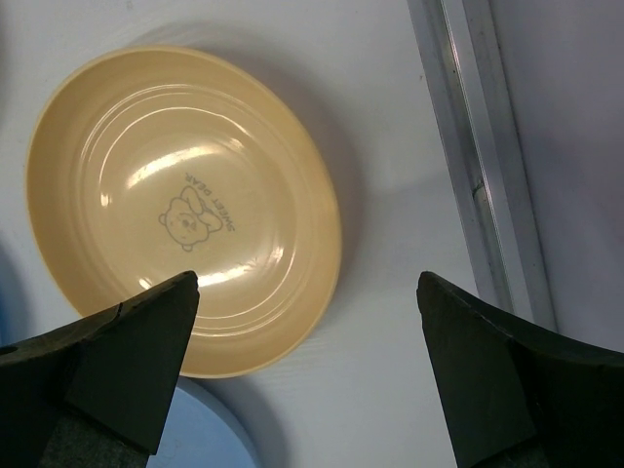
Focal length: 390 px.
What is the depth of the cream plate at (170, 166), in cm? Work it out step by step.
Physical size ≈ 19.2 cm
Edge pixels: (39, 120), (331, 292)
Apparent size = sqrt((331 - 39)^2 + (292 - 120)^2) = 339 px
Distance = focal length * physical size / apparent size = 390 * 19.2 / 339 = 22.1 cm
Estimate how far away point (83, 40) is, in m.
0.221
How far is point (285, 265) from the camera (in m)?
0.234
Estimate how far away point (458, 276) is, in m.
0.222
